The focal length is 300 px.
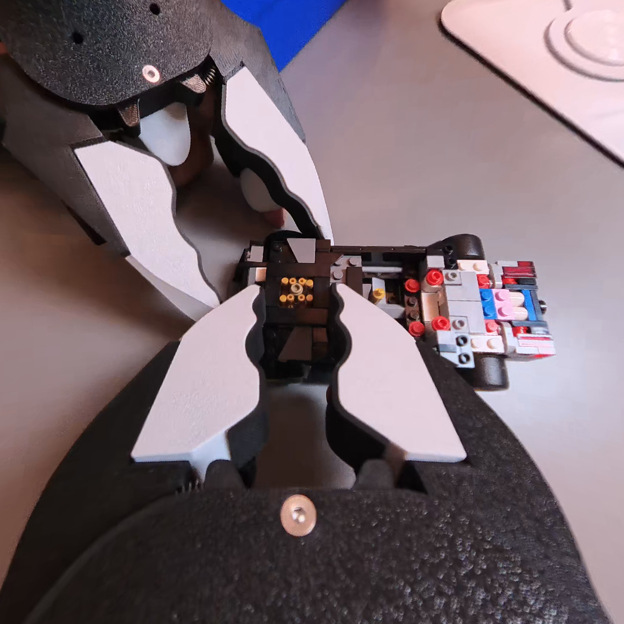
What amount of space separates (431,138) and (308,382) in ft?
0.641

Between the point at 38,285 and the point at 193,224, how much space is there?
10.0cm

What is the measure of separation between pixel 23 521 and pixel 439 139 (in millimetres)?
330

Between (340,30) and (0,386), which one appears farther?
(340,30)

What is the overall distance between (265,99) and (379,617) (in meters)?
0.167

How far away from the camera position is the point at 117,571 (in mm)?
43

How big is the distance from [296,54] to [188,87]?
0.587 ft

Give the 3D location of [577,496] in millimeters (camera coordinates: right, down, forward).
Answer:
(124, 86, 148)

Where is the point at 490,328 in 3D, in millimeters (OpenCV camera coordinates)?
(84, 7, 145)

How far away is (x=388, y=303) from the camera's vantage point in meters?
0.162

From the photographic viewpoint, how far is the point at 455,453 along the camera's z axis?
65 mm

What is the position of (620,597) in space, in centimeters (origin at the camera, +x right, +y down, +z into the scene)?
(13.1, 12.2, 13.6)

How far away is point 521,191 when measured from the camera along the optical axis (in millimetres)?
205

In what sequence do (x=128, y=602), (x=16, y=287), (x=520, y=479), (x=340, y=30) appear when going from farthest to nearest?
(x=340, y=30) → (x=16, y=287) → (x=520, y=479) → (x=128, y=602)

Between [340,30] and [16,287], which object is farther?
[340,30]

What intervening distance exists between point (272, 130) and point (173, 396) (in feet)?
0.401

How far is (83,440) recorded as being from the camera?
6.3 cm

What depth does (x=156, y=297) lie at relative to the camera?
17.3 cm

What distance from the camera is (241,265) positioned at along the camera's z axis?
0.515 ft

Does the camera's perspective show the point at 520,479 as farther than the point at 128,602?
Yes

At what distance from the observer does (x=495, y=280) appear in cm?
15.3

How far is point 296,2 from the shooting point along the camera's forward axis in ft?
0.673

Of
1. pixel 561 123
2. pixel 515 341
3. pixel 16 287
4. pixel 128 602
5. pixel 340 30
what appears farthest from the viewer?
pixel 340 30
